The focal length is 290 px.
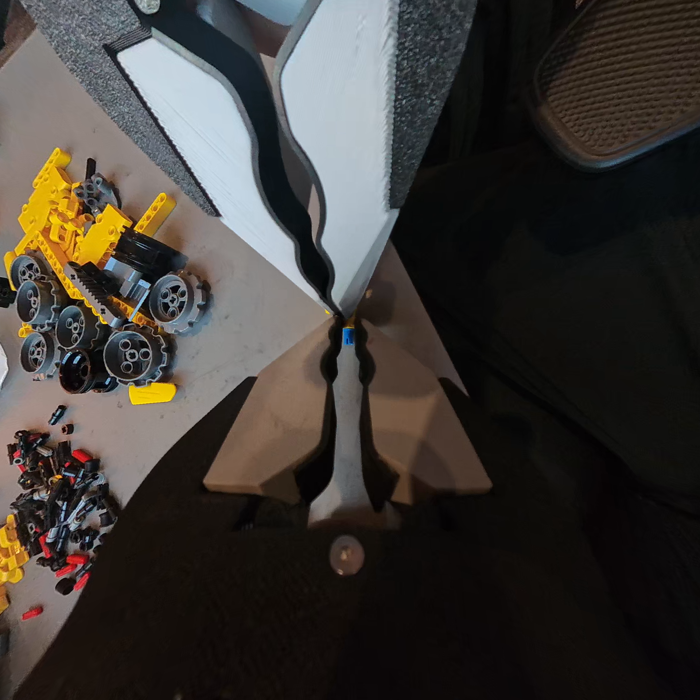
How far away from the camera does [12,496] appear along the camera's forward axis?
22.9 cm

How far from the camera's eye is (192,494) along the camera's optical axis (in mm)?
63

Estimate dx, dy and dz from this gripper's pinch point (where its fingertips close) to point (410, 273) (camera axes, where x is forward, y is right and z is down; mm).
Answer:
(107, 54, -53)

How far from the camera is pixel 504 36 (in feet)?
1.405

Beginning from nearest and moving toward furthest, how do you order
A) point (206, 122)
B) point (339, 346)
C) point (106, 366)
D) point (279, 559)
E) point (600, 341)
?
point (279, 559) → point (206, 122) → point (339, 346) → point (106, 366) → point (600, 341)

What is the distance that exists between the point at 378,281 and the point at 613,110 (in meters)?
0.124

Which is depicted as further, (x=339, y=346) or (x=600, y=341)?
(x=600, y=341)

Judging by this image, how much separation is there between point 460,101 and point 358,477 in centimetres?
58.9

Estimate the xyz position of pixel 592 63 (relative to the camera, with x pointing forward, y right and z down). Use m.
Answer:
(0.132, 0.109, -0.128)

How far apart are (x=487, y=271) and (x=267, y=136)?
19.6 centimetres

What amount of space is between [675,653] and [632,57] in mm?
340

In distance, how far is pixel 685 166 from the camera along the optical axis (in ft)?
0.605

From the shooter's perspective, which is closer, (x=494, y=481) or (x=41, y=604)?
(x=494, y=481)

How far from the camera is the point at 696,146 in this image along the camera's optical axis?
184 millimetres

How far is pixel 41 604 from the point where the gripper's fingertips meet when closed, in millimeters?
298

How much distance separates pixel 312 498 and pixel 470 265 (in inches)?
8.53

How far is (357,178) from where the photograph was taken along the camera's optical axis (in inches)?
3.03

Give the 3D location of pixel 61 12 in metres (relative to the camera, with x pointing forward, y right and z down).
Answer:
(0.060, -0.059, -0.069)

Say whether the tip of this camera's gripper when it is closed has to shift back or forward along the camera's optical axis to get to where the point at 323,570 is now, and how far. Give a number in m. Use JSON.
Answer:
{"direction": "back", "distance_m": 0.104}

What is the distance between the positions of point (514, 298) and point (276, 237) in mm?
192

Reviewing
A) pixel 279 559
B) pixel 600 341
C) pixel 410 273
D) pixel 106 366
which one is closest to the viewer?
pixel 279 559

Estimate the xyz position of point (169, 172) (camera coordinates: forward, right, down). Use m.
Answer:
(0.086, -0.053, -0.052)

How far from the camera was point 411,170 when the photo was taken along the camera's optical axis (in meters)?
0.073

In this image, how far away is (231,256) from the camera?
0.184 metres

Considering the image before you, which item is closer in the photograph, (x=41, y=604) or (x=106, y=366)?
(x=106, y=366)

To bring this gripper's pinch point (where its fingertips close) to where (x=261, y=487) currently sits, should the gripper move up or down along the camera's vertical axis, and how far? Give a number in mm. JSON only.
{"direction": "down", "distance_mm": 45}

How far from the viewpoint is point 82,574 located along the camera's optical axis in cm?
19.3
